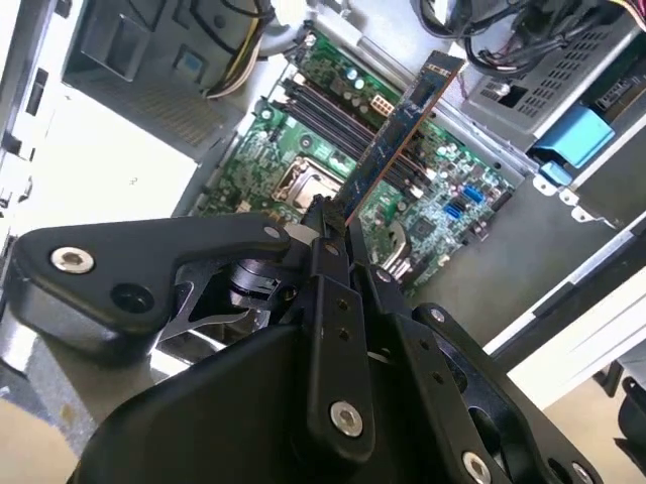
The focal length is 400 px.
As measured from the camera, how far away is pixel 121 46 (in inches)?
8.17

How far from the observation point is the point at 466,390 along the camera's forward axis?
99 mm

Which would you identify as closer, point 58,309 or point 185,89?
point 58,309

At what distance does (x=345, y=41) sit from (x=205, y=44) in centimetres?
12.1

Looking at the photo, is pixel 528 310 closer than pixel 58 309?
No

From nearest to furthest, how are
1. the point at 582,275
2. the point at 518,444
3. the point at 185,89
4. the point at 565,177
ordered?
1. the point at 518,444
2. the point at 565,177
3. the point at 582,275
4. the point at 185,89

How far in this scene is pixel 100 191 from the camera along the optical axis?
0.24 m

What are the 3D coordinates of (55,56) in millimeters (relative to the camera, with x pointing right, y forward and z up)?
(-135, 200, 94)

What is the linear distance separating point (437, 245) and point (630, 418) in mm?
1252

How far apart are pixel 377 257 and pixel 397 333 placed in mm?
274

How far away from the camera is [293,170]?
1.249 feet

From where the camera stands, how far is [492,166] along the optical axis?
0.38m

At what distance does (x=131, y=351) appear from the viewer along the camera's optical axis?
0.07m

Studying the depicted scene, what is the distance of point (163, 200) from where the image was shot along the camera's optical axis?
0.809 feet

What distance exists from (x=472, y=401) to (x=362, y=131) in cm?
29.5

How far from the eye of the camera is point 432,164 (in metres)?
0.38

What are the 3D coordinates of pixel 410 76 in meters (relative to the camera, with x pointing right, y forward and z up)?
(0.079, 0.356, 0.148)

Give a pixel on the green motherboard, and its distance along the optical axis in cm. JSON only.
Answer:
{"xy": [448, 201], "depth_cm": 39.5}

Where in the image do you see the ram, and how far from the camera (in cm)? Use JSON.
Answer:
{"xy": [400, 126], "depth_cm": 15.1}
